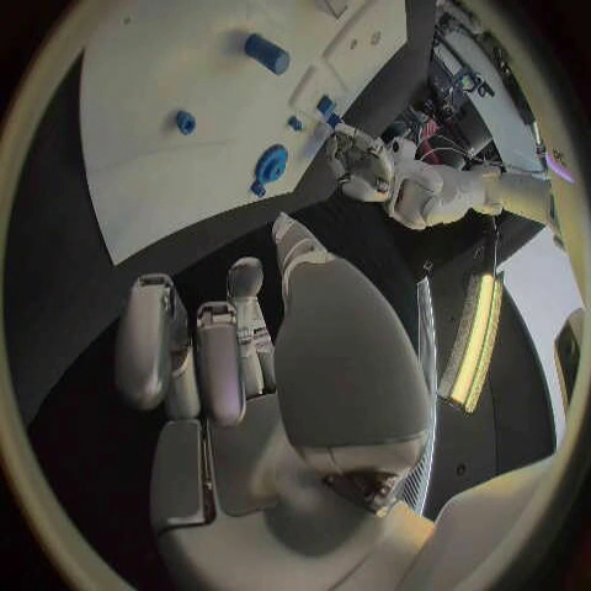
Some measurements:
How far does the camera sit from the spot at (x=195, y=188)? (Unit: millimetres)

approx. 165 millimetres

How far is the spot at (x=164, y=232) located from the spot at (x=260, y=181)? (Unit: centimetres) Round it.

approx. 16 centimetres

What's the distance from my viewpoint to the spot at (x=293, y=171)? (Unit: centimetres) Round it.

approx. 32 centimetres

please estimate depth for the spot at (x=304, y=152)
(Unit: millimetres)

approx. 284 millimetres

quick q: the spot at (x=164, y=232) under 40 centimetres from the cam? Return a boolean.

true

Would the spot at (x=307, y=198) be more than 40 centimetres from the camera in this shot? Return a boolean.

true

